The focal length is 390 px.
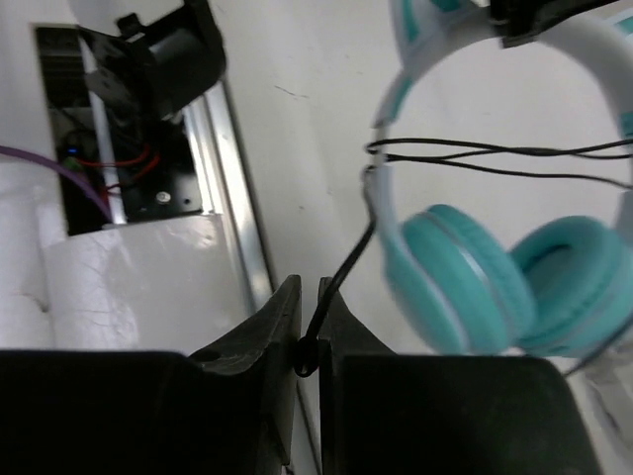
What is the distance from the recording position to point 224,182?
15.42 inches

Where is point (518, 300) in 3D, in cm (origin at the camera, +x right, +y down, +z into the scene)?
(9.1, 3.1, 18.1)

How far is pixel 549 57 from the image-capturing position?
672 mm

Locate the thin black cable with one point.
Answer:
[351, 259]

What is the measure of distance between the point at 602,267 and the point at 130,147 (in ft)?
1.228

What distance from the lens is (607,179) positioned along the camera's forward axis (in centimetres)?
65.1

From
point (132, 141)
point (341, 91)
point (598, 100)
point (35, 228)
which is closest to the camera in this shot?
point (35, 228)

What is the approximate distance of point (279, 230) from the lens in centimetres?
40.2

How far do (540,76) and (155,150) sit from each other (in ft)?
2.044

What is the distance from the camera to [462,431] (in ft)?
0.096

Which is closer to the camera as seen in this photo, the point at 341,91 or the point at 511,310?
the point at 511,310

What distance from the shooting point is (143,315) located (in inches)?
12.99

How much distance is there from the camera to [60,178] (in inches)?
13.21

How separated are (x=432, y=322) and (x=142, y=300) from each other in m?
0.257

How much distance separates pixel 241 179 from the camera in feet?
1.309

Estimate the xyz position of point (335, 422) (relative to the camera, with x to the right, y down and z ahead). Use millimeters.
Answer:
(1, 15, 31)

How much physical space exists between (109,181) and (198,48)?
153mm

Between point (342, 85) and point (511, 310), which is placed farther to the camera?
point (342, 85)
